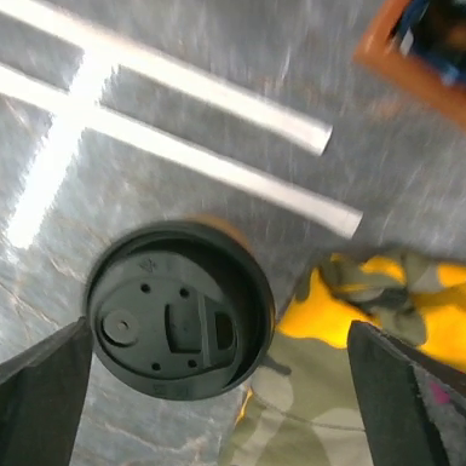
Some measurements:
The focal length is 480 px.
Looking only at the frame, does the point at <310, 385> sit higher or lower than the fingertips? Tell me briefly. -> In the frame, the point at <310, 385> appears lower than the fingertips.
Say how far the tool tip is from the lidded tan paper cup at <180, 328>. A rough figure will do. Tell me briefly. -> Around 0.06 m to the lidded tan paper cup at <180, 328>.
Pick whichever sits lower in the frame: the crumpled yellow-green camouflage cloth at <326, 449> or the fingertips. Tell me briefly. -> The crumpled yellow-green camouflage cloth at <326, 449> is lower in the frame.
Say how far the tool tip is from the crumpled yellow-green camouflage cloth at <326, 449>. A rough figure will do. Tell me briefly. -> Around 0.19 m to the crumpled yellow-green camouflage cloth at <326, 449>.
